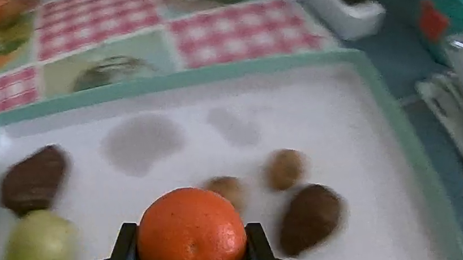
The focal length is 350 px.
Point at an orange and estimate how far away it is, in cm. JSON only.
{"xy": [191, 239], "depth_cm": 9.6}
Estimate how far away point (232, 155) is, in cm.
23.2
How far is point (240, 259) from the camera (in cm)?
10.1
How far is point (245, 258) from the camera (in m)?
0.104
